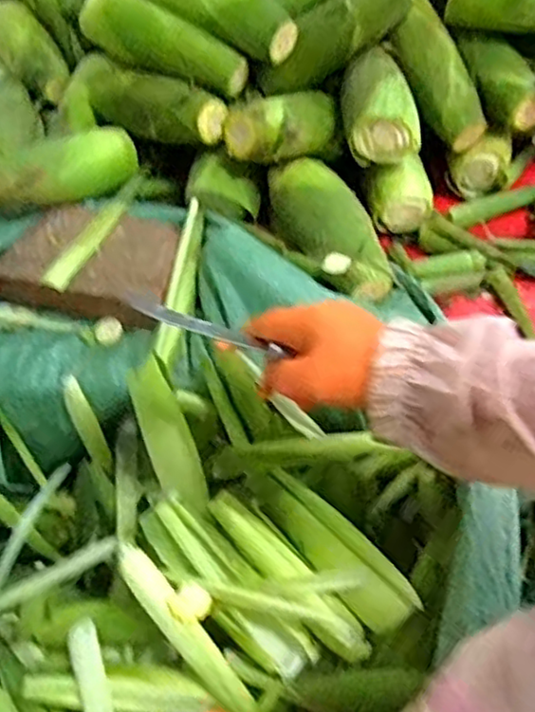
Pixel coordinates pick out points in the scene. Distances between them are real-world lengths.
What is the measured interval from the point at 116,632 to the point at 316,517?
8.55 inches

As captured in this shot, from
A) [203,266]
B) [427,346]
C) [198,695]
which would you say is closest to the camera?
[427,346]

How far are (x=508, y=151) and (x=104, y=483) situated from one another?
575 mm

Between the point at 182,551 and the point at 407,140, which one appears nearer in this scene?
the point at 182,551

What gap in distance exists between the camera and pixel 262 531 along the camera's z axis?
2.023 feet

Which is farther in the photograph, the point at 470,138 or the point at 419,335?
the point at 470,138

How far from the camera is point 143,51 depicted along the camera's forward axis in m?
0.73

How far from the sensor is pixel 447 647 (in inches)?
22.10

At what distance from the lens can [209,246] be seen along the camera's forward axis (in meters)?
0.67

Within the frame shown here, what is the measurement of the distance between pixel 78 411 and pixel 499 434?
0.41m

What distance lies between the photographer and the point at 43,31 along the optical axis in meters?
0.88

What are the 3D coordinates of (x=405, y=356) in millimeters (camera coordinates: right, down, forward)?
(88, 0, 428)

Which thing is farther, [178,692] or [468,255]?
[468,255]

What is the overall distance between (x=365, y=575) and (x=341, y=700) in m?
0.11

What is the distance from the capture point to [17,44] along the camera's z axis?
0.85 metres

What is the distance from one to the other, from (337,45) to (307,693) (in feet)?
2.16

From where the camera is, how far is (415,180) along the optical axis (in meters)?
0.72

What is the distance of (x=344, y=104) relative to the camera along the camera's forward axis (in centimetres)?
72.2

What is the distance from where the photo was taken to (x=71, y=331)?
0.69 metres

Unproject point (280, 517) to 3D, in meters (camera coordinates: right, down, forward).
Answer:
(0.012, 0.150, 0.626)

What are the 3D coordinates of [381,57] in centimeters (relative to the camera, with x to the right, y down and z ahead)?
(12.4, -32.5, 71.5)

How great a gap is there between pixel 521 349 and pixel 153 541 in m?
0.38

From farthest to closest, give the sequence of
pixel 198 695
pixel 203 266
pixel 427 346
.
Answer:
pixel 203 266 > pixel 198 695 > pixel 427 346
